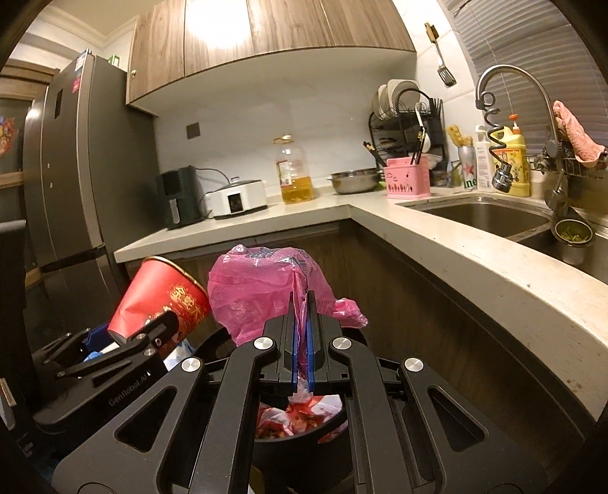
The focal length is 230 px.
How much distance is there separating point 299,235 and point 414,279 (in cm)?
45.3

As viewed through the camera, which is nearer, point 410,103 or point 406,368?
point 406,368

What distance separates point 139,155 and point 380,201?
3.979ft

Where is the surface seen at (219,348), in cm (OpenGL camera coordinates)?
(-12.2, -16.0, -30.7)

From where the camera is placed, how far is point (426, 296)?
0.352 metres

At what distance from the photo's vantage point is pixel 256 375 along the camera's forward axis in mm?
69

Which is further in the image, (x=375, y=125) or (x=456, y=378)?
(x=375, y=125)

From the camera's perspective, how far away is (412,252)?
1.096ft

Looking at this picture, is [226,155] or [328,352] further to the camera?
[226,155]

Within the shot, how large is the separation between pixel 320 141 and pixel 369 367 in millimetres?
1303

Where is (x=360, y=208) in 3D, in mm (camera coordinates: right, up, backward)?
(159, 88, -602)

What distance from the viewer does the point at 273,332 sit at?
0.093m

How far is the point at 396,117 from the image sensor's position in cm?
89.5

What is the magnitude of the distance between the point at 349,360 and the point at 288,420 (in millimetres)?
268

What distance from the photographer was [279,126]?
46.72 inches

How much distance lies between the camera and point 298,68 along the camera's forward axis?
97.3cm

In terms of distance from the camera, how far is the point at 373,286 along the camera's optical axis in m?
0.693

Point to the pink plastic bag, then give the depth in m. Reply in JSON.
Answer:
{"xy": [262, 292], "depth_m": 0.132}
